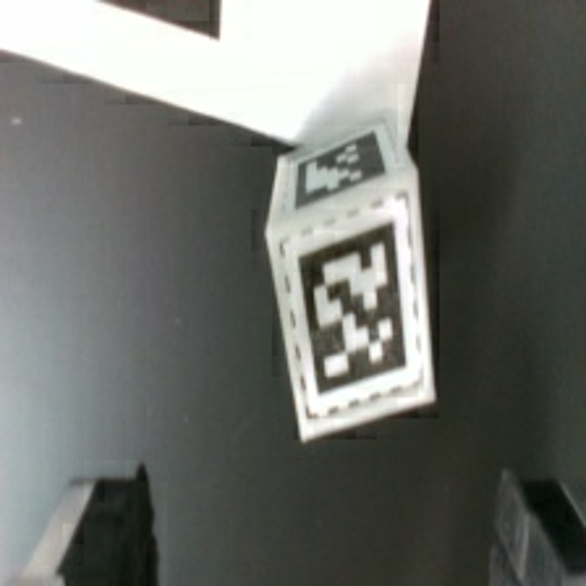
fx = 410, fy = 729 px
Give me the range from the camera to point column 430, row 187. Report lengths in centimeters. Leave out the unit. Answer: 11.2
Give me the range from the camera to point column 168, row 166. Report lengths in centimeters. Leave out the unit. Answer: 11.3
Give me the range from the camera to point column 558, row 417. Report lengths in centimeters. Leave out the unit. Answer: 12.8
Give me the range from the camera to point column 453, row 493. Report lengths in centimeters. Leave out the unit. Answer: 13.6
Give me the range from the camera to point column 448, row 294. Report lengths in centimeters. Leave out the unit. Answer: 12.0
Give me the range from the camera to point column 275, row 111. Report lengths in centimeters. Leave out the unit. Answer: 10.9
